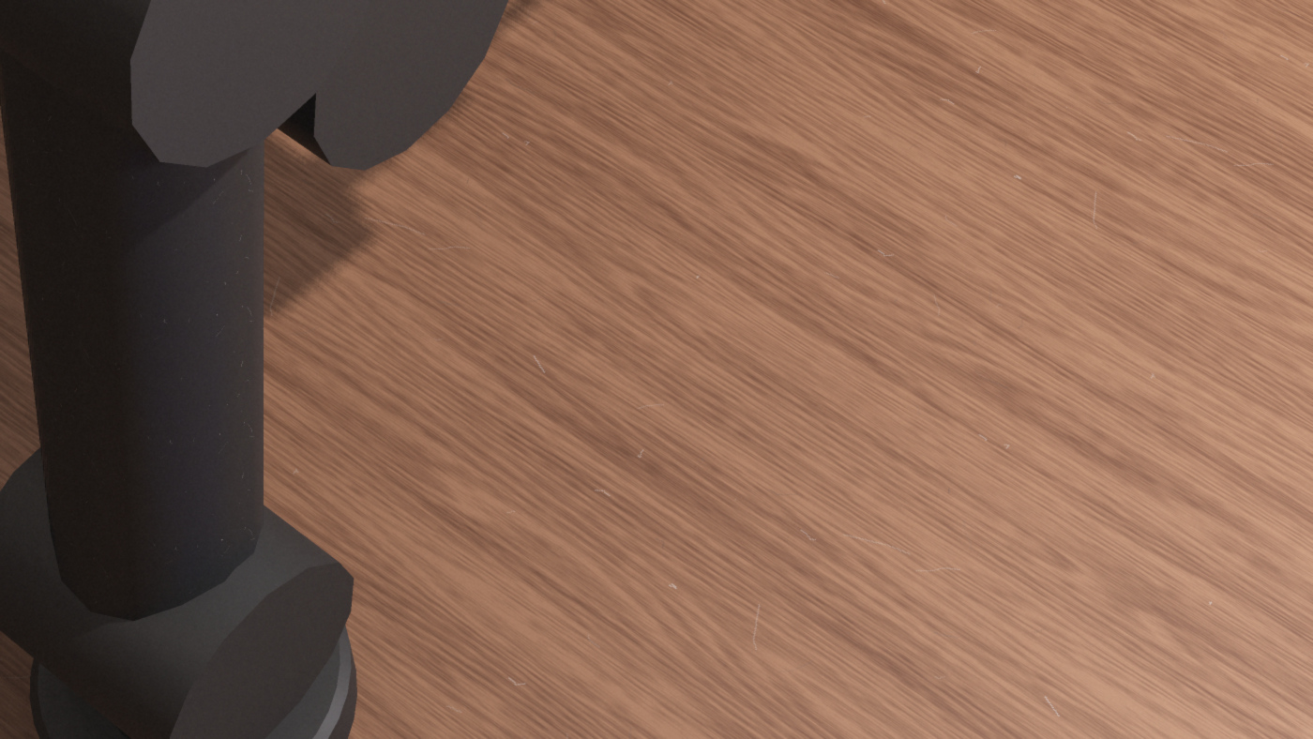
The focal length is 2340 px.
For pixel x=663, y=92 versus pixel x=60, y=352, closer to the camera is pixel x=60, y=352.
By my estimate, pixel x=507, y=475 is 102 cm from the camera.
From the lens, pixel x=272, y=496 is about 101 cm away.
Depth-wise, of pixel x=520, y=399 and pixel x=177, y=625, the nearer is pixel x=177, y=625.
The picture puts pixel x=426, y=396 at a depth of 104 cm.
Between pixel x=272, y=496 and pixel x=426, y=396, the distance is 8 cm.
